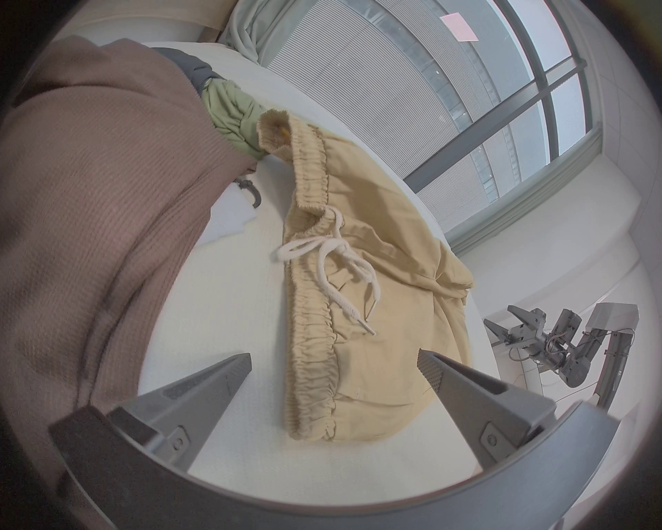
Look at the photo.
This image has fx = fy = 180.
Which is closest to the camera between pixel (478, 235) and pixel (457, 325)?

pixel (457, 325)

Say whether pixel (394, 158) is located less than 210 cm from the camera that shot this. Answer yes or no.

yes

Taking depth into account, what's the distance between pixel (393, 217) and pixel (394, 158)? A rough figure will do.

136 cm

